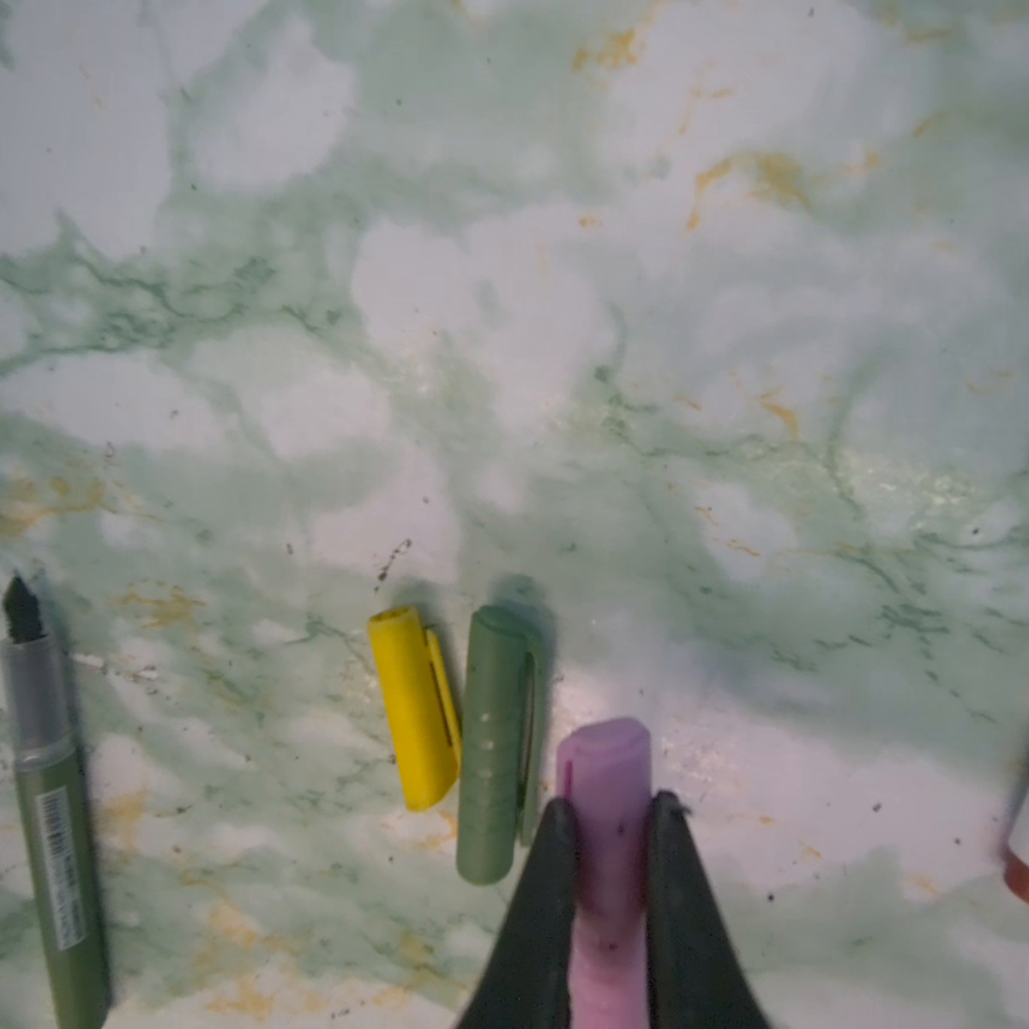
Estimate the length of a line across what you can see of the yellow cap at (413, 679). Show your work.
True span ~ 4.2 cm
Edges: (398, 608), (441, 800)
Apparent span = sqrt((441 - 398)**2 + (800 - 608)**2) = 197 px
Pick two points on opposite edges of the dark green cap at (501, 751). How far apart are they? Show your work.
True span ~ 5.9 cm
Edges: (492, 883), (513, 607)
Apparent span = sqrt((513 - 492)**2 + (883 - 607)**2) = 277 px
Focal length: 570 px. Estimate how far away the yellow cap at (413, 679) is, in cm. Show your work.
Distance from the camera = focal length * true span / apparent span = 570 * 4.2 / 197 = 12.2 cm
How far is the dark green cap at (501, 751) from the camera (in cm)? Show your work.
Distance from the camera = focal length * true span / apparent span = 570 * 5.9 / 277 = 12.1 cm
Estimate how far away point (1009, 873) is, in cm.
11.8
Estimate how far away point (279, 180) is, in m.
0.122
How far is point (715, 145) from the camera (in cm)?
11.0
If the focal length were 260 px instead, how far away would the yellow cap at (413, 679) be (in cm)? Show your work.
Distance from the camera = focal length * true span / apparent span = 260 * 4.2 / 197 = 5.5 cm
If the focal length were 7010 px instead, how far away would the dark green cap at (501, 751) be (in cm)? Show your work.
Distance from the camera = focal length * true span / apparent span = 7010 * 5.9 / 277 = 149.3 cm
